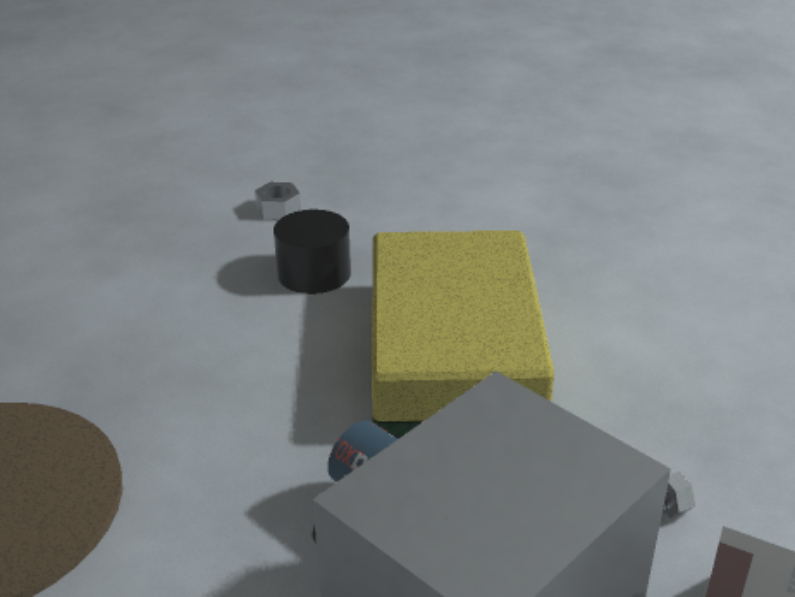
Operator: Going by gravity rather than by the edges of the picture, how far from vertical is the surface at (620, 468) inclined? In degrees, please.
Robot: Around 90 degrees.
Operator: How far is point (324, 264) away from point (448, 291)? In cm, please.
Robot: Around 6.7 cm.
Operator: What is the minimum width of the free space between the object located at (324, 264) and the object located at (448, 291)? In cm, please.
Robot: Around 1.3 cm.
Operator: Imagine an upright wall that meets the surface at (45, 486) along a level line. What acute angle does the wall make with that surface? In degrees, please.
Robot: Around 90 degrees.
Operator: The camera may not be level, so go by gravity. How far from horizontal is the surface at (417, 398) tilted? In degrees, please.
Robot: Around 90 degrees.
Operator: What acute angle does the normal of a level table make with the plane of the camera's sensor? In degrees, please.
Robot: Around 34 degrees.
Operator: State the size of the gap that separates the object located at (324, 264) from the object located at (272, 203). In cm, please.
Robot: Around 3.3 cm.
